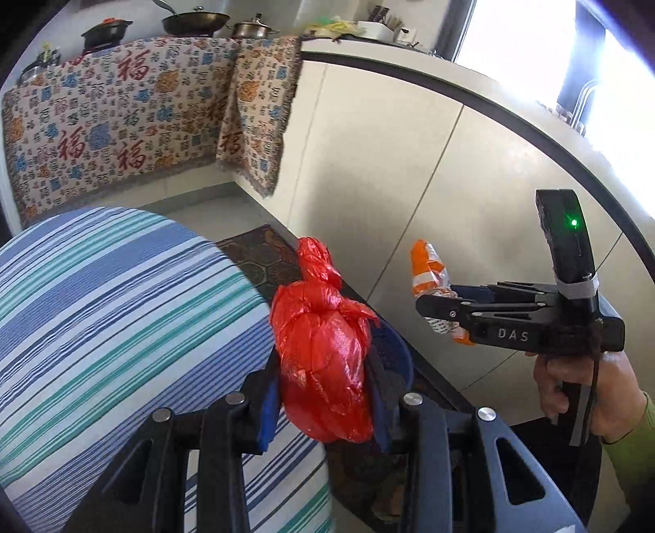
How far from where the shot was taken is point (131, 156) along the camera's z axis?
637 millimetres

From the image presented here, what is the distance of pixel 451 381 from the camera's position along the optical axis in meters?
0.62

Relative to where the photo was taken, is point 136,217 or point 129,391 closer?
point 129,391

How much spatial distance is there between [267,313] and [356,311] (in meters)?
0.14

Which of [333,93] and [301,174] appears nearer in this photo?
[333,93]

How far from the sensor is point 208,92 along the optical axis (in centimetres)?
67.5

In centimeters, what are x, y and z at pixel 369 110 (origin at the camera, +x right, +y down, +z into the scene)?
(11.5, -42.4, 50.2)

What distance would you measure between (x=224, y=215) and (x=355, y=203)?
683 mm

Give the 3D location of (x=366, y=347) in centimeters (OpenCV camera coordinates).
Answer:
(2.0, 2.9, 11.0)

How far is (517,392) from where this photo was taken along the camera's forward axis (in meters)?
0.46

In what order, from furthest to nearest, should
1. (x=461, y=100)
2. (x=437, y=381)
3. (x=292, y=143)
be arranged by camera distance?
(x=292, y=143), (x=437, y=381), (x=461, y=100)

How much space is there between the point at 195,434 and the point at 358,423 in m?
0.06

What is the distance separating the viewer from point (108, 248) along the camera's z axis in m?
0.23

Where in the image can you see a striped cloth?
[102, 308]

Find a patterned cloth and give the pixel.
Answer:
(114, 122)

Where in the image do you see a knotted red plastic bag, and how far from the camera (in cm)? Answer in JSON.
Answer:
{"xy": [323, 352], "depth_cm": 9.8}

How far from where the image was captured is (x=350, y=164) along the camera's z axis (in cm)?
61.6

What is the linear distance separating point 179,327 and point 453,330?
0.24m

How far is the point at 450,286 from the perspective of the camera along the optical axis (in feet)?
0.73

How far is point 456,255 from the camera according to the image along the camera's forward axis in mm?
500
